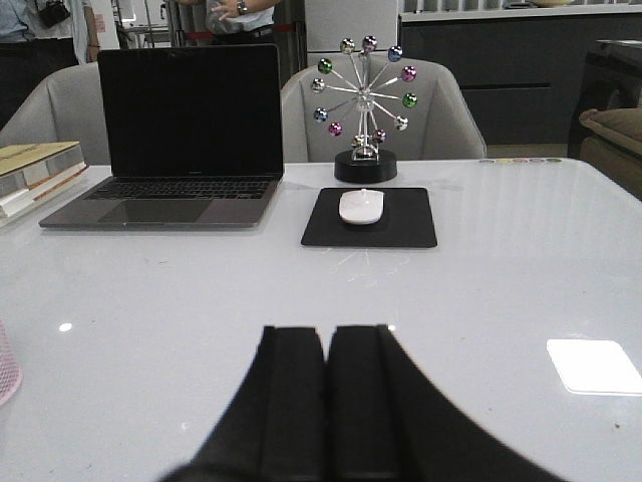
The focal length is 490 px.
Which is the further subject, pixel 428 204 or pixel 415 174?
pixel 415 174

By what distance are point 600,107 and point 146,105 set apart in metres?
1.618

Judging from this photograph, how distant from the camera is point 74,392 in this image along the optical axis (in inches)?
14.98

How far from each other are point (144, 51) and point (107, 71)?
0.072 metres

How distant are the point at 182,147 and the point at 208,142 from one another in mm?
46

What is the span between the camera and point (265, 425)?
8.1 cm

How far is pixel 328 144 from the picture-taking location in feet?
3.410

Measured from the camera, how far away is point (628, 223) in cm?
60.4

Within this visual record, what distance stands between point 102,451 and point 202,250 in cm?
28.8

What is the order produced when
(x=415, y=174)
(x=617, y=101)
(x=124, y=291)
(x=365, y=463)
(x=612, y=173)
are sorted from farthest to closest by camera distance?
(x=617, y=101) > (x=612, y=173) > (x=415, y=174) > (x=124, y=291) > (x=365, y=463)

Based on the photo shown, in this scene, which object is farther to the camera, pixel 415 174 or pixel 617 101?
pixel 617 101

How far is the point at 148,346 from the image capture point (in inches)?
16.81

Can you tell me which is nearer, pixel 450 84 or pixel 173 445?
pixel 173 445

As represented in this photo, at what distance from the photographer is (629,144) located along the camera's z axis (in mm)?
1287

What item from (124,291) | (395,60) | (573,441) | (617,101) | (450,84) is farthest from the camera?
(617,101)

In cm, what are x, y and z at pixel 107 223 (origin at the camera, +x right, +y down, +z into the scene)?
(-27.7, -0.8, 65.6)

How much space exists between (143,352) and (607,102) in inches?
72.36

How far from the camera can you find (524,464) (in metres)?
0.070

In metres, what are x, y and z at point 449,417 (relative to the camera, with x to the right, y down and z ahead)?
(0.022, 0.031, 0.082)

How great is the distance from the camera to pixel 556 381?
365 millimetres

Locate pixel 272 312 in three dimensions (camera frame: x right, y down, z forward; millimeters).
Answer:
(-43, 78, 465)

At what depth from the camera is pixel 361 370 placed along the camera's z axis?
10.0 centimetres
